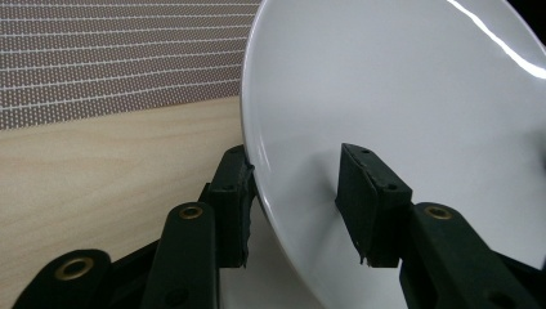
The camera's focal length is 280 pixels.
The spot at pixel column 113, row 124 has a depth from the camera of 6.0 in.
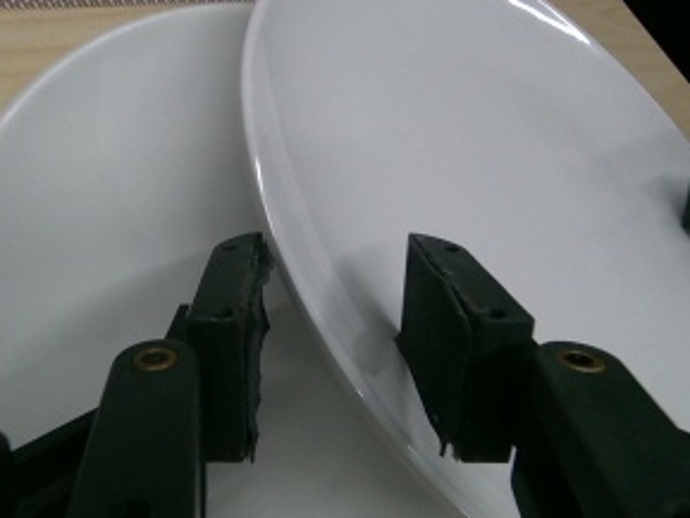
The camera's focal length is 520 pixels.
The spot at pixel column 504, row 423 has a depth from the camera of 3.1 in.
